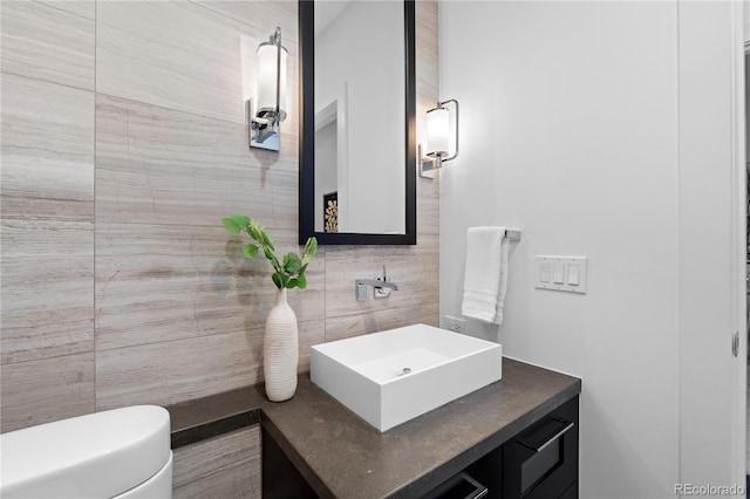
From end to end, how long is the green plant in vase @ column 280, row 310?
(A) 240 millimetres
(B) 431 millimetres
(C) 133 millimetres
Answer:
B
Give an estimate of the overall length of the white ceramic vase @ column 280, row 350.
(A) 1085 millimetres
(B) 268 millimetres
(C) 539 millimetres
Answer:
B
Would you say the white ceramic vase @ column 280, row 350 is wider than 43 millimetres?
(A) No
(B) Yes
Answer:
B
